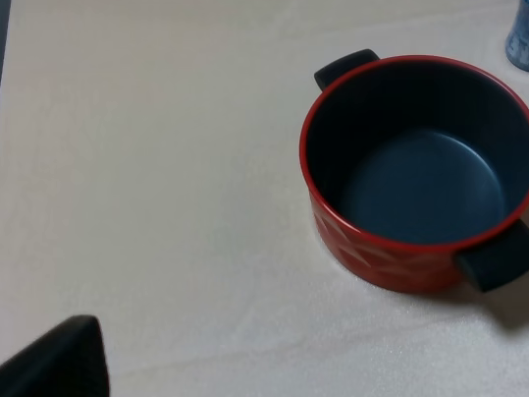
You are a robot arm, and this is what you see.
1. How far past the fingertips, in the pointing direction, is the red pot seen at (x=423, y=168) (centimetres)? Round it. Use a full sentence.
Only counting the approach direction, the red pot seen at (x=423, y=168) is forward of the fingertip plane by 30 centimetres.
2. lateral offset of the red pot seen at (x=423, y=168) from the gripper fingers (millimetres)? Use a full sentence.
The arm's lateral step to align the jaws with the red pot seen at (x=423, y=168) is 77 millimetres to the right.
